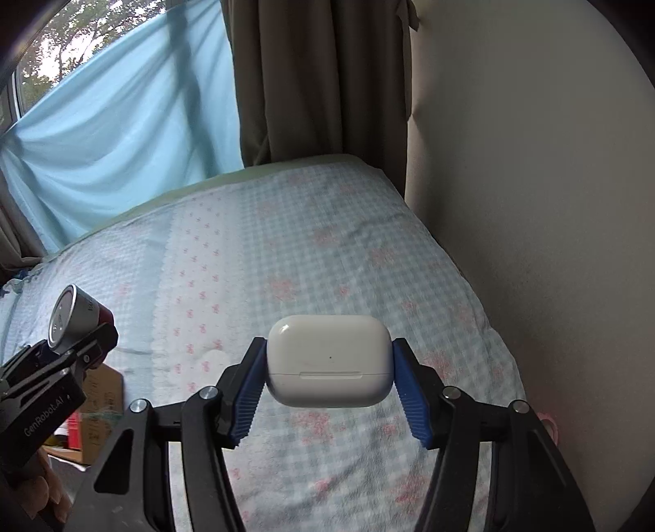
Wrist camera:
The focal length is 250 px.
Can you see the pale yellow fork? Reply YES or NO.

NO

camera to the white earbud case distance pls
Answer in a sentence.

Its depth is about 9.5 centimetres.

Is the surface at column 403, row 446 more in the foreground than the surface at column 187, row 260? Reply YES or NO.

YES

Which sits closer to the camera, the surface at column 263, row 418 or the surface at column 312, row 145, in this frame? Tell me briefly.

the surface at column 263, row 418

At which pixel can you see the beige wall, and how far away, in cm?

column 532, row 205, 28.9 centimetres

